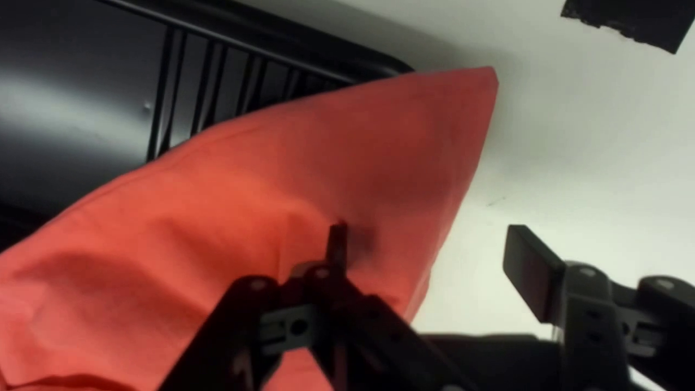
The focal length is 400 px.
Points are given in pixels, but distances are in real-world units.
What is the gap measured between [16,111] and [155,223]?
0.268 feet

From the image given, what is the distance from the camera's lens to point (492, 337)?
98 millimetres

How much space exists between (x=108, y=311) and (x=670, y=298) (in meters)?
0.224

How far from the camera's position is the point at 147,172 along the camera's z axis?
17.5cm

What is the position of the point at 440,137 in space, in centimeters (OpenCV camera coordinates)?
(3.4, -2.1, 14.5)

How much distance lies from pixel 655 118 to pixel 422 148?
104mm

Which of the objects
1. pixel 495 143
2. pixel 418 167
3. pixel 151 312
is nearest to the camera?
pixel 418 167

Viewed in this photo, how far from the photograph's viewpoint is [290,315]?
0.374ft

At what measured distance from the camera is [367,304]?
9.9 cm

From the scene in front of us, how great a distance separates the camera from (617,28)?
15.4 cm

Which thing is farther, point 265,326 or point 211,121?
point 211,121

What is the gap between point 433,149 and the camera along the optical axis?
0.146 meters

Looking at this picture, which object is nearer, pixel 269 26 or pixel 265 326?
pixel 265 326

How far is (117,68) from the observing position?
173 millimetres

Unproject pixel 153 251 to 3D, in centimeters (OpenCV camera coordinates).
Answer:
(-9.0, 2.6, 18.6)

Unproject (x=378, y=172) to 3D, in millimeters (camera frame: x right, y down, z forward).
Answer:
(11, -9, 150)

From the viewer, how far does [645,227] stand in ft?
0.611

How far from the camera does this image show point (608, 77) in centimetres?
16.2

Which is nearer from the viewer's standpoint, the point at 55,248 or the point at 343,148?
the point at 343,148

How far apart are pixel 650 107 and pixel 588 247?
68 millimetres

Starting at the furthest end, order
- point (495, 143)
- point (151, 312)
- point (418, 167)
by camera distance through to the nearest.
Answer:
1. point (151, 312)
2. point (495, 143)
3. point (418, 167)

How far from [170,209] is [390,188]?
0.099 meters
